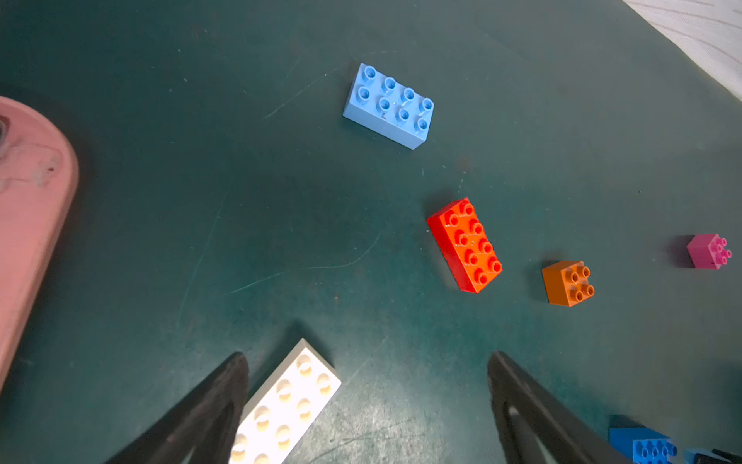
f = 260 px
To bring the orange block at (565,276) into the middle of the view after focusing on the long blue brick at (385,105), should I tell the operator to pan left or right?

Right.

Knock the orange block at (565,276) into the long blue brick at (385,105): which way does the long blue brick at (385,105) go on camera, right or left?

Left.

